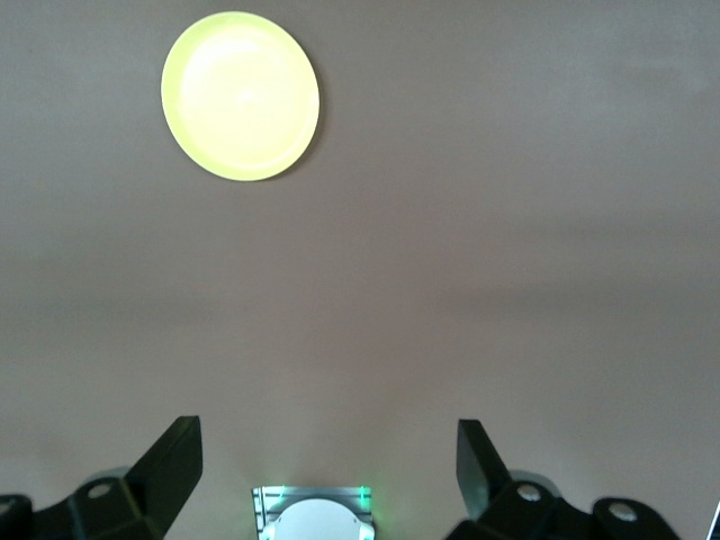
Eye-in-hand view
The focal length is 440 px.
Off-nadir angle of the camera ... 18 deg
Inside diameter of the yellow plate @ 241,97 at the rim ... 167 millimetres
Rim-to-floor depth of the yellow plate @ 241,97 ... 13 millimetres
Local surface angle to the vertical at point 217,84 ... 89 deg
